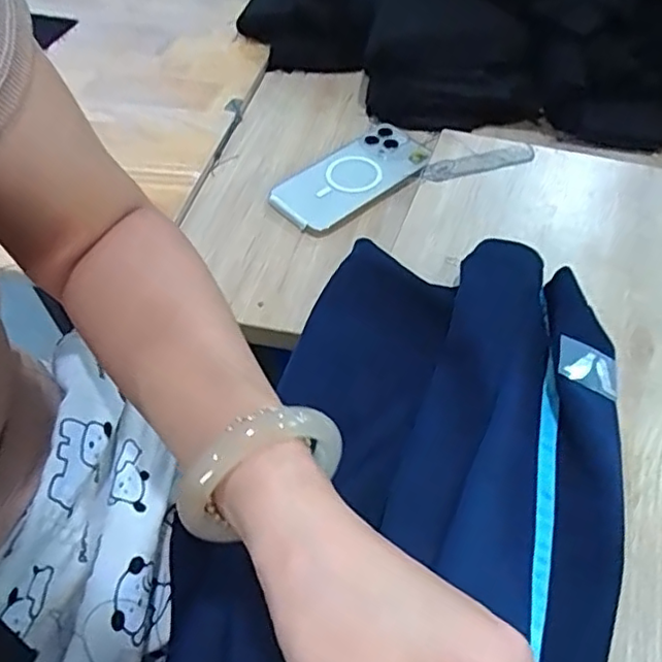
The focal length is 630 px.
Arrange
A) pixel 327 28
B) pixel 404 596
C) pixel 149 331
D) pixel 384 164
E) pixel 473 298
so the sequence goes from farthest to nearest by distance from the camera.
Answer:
pixel 327 28 → pixel 384 164 → pixel 473 298 → pixel 149 331 → pixel 404 596

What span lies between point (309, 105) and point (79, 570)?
53.5cm

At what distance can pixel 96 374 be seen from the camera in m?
0.410

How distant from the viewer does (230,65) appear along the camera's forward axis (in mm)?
748

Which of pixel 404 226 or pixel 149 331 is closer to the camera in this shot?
pixel 149 331

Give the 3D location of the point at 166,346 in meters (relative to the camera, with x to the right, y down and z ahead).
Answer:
(-0.075, 0.007, 0.290)

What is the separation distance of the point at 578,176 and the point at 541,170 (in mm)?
31

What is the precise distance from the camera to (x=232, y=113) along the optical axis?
0.677 metres

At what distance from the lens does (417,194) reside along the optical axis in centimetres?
55.2

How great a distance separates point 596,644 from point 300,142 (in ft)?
1.680

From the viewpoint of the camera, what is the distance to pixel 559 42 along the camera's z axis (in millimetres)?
619

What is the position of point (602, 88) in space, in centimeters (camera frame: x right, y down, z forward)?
(27.0, -24.2, 62.5)

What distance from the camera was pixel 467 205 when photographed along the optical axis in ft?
1.750

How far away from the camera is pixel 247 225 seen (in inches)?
23.12

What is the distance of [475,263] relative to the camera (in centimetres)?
44.5

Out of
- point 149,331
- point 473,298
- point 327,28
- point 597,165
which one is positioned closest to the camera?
point 149,331

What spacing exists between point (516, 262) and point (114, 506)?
1.012 feet

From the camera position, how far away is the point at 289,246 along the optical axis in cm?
56.9

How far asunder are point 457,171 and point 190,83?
1.170 feet

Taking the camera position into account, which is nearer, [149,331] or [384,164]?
[149,331]

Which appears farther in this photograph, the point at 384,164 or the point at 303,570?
the point at 384,164

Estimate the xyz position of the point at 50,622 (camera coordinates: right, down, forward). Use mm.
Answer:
(-148, 154, 333)

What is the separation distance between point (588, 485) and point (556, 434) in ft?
0.116
